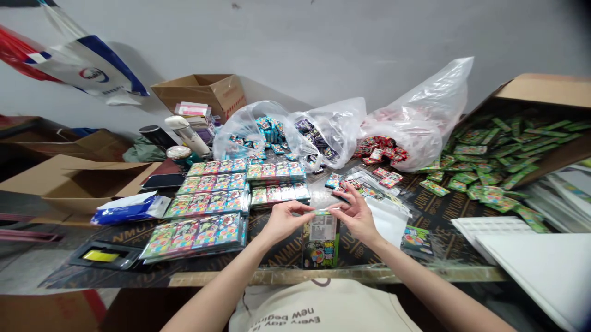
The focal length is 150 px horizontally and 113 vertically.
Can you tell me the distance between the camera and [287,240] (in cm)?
41.0

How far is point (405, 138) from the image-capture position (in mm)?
515

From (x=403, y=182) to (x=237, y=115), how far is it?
0.741 meters

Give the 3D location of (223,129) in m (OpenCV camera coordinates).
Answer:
(-0.278, -0.173, 0.534)

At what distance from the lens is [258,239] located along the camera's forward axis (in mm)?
259

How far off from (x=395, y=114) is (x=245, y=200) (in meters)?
0.784

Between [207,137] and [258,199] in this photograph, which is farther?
[207,137]

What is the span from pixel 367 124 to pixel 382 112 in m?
0.138

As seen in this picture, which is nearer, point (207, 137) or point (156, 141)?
point (156, 141)

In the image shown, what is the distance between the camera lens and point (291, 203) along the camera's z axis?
30.0 centimetres

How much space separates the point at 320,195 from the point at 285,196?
0.136 meters

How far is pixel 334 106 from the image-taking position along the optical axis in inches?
24.98

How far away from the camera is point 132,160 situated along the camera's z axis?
1.251 meters

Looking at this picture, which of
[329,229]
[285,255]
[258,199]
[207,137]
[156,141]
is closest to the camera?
[329,229]

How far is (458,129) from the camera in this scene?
0.611 meters

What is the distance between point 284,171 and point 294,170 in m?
0.035

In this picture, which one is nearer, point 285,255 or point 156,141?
point 285,255

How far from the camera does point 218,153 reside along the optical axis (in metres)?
0.608

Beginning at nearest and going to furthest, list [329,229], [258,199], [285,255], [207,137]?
[329,229] → [285,255] → [258,199] → [207,137]

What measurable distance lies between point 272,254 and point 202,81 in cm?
126.1

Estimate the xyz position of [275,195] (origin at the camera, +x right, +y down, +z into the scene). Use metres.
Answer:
(-0.077, 0.133, 0.479)

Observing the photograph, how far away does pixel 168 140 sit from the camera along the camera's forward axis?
0.583 m

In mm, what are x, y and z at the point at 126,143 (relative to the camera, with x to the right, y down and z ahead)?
(-1590, -260, 1337)
